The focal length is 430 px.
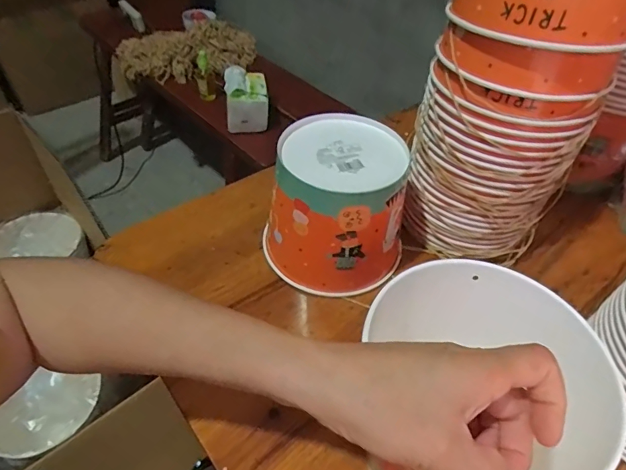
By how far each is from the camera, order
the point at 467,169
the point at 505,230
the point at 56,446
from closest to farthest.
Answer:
the point at 467,169 < the point at 505,230 < the point at 56,446

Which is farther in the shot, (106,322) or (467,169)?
(467,169)

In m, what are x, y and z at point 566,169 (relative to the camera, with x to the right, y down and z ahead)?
(0.254, -0.066, 0.428)

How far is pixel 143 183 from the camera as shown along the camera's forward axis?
1.566 metres

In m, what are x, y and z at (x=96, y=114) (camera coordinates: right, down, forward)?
(-0.758, -0.423, 1.502)

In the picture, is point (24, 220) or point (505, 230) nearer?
point (505, 230)

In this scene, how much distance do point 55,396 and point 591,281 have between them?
29.64 inches

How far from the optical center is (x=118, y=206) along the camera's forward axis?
1.487 m

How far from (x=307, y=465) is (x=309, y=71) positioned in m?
1.249

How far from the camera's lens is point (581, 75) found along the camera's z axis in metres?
0.362

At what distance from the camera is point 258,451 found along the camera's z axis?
0.358m

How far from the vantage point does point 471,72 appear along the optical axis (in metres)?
0.388

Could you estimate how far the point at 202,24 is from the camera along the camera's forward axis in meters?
1.253

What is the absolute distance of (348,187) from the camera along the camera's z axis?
0.392 meters

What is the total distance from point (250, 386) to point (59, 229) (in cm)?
74.2

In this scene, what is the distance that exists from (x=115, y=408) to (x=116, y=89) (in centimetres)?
126.1

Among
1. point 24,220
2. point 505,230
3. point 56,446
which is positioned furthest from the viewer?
point 24,220

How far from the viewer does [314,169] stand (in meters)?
0.411

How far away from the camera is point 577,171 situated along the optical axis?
58.4cm

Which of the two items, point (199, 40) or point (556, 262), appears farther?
point (199, 40)

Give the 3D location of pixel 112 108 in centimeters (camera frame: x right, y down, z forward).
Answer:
(-70.8, -44.7, 151.9)

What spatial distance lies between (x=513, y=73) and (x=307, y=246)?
0.804 ft

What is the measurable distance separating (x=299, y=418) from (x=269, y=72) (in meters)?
1.131
